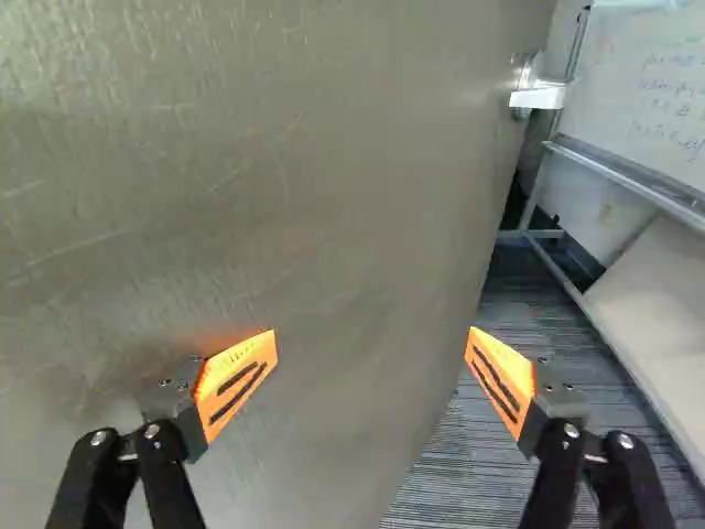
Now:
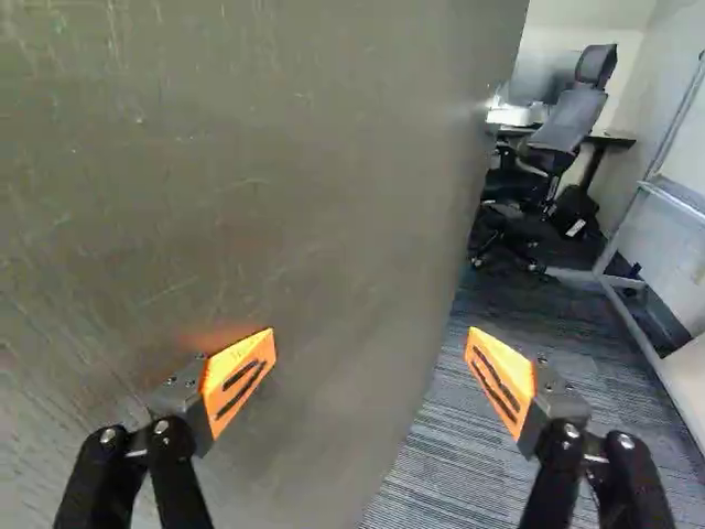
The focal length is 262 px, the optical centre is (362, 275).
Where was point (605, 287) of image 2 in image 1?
[530, 240]
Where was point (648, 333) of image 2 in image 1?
[569, 273]
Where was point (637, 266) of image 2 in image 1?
[556, 217]
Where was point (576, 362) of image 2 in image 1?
[513, 310]
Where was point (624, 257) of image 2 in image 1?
[544, 211]
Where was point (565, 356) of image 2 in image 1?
[504, 307]
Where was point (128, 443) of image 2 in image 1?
on the gripper
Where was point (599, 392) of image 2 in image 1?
[536, 332]
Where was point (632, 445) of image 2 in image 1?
on the gripper
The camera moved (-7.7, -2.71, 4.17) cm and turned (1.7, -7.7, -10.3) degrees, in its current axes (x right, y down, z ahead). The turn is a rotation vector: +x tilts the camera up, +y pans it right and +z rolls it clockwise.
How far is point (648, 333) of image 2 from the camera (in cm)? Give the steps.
In image 1: (569, 273)
Lens distortion: too large to triangulate
Depth by eye ≈ 133.3 cm
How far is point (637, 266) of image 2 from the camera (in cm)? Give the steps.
In image 1: (556, 217)
Lens distortion: too large to triangulate
Depth by eye ≈ 163.5 cm
